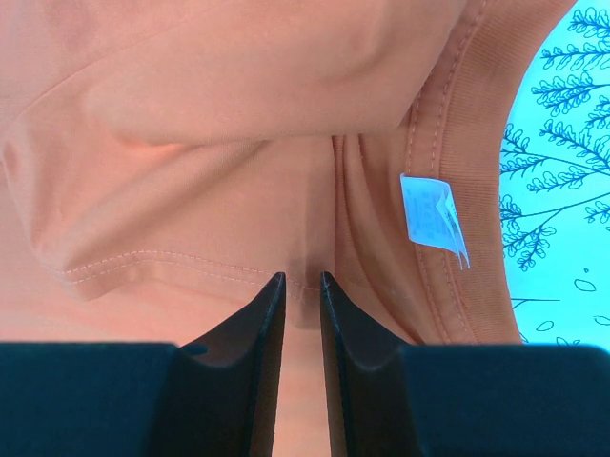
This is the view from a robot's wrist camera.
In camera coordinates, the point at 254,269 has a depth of 17.0 cm.
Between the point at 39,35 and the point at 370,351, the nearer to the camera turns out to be the point at 370,351.
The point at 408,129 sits 12.5 cm from the camera.
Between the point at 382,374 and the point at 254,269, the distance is 13.1 cm.
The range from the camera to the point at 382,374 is 4.2 cm.
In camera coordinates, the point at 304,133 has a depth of 13.2 cm.
